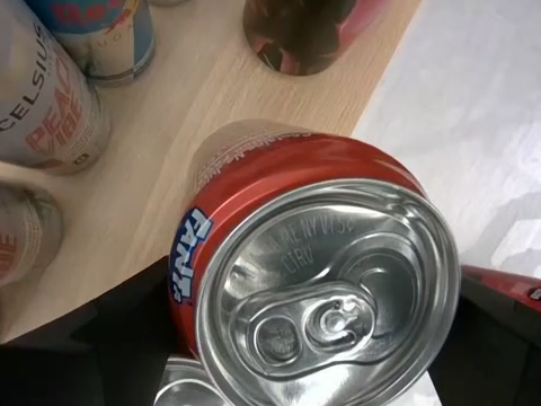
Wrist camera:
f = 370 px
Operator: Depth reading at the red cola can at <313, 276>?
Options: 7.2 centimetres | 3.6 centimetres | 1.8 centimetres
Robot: 7.2 centimetres
